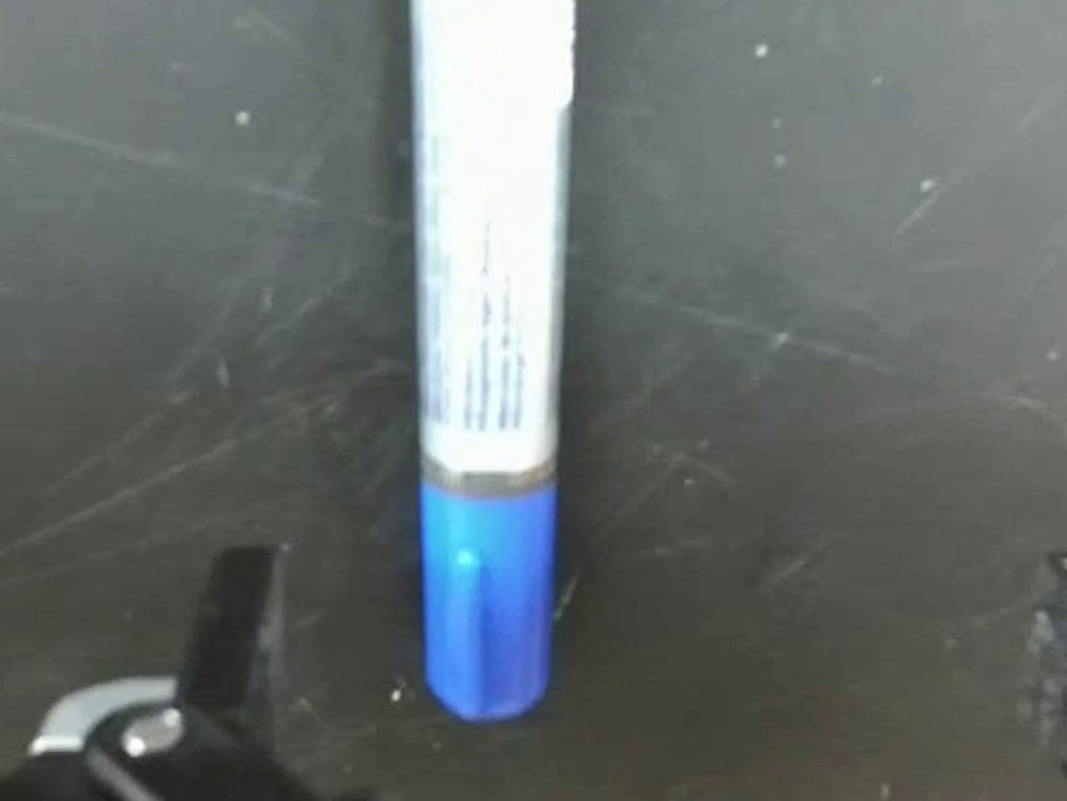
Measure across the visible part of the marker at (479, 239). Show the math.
Actual size ≈ 1.8 cm
Edges: (416, 239), (565, 239)
Size in pixels = 565 - 416 = 149 px
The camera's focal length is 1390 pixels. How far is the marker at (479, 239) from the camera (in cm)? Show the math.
Distance = focal length × actual size / size in pixels = 1390 × 1.8 / 149 = 16.8 cm
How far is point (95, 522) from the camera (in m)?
0.19
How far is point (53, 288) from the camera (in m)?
0.18
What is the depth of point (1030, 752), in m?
0.22
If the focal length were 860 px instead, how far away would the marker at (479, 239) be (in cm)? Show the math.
Distance = focal length × actual size / size in pixels = 860 × 1.8 / 149 = 10.4 cm
